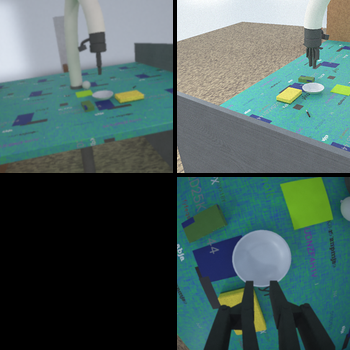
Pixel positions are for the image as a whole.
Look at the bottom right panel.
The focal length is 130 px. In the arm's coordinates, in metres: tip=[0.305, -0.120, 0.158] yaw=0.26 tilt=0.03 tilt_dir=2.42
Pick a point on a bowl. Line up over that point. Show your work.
Bowl: at (261, 257)
Going straight down, the gripper lands at: (257, 256)
Gap right in the image ≈ 0.007 m
Gap up in the image ≈ -0.003 m
Image right, in the arm's axes = (cos(yaw), sin(yaw)) = (cos(0.26), sin(0.26)) = (0.966, 0.257)
Image up, in the arm's axes = (-sin(yaw), cos(yaw)) = (-0.257, 0.966)
Move = gap right × image right + gap up × image up = 0.007 × (0.966, 0.257) + (-0.003) × (-0.257, 0.966) = (0.008, -0.001) m
Target = tip + move = (0.305, -0.120) + (0.008, -0.001) = (0.313, -0.121) m
Distance to move = √(0.008² + (-0.001)²) = 0.008 m
Lined up before moving (within 0.02 m)? 0.008 < 0.02, so yes
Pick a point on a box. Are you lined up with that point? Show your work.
Box: at (204, 223)
Going straight down, the gripper lands at: (257, 256)
Gap right in the image ≈ -0.094 m
Gap up in the image ≈ 0.063 m
Image right, in the arm's axes = (cos(yaw), sin(yaw)) = (cos(0.26), sin(0.26)) = (0.966, 0.257)
Image up, in the arm's axes = (-sin(yaw), cos(yaw)) = (-0.257, 0.966)
Move = gap right × image right + gap up × image up = -0.094 × (0.966, 0.257) + 0.063 × (-0.257, 0.966) = (-0.107, 0.037) m
Target = tip + move = (0.305, -0.120) + (-0.107, 0.037) = (0.198, -0.083) m
Distance to move = √((-0.107)² + 0.037²) = 0.113 m
Lined up (within 0.02 m)? 0.113 ≥ 0.02, so no
